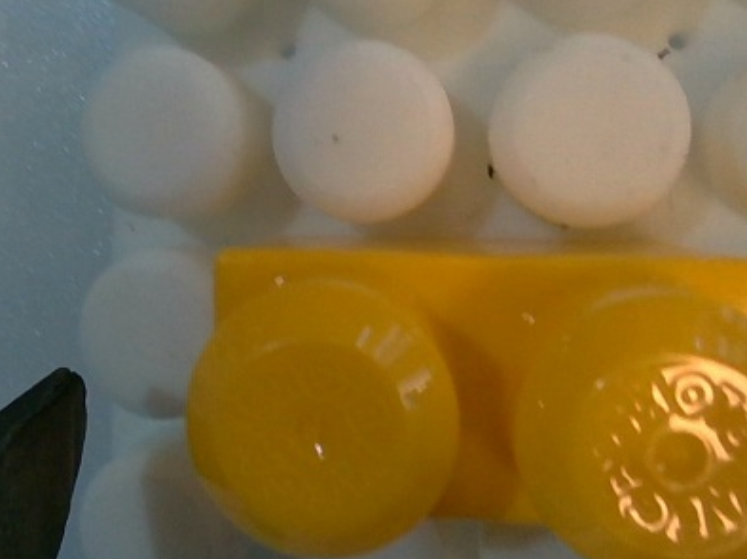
Relative to the end effector, the small yellow-orange two-stud plastic block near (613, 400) falls on the right.
